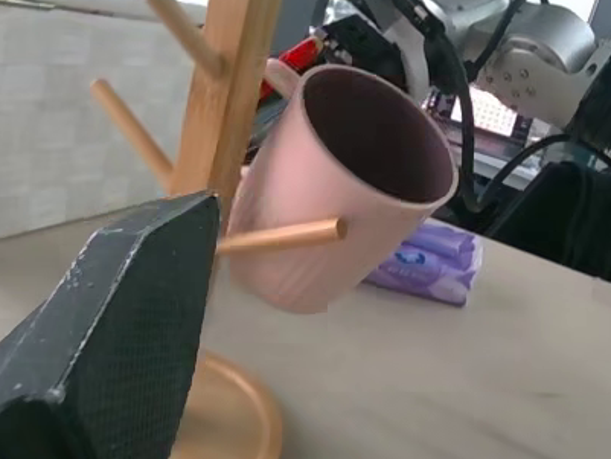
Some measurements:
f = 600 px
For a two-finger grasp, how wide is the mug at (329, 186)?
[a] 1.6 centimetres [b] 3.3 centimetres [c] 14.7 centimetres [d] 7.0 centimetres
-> [d] 7.0 centimetres
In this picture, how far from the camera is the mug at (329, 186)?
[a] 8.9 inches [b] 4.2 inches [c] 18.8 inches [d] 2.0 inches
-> [a] 8.9 inches
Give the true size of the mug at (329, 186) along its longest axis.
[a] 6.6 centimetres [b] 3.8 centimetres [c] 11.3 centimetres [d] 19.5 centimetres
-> [c] 11.3 centimetres
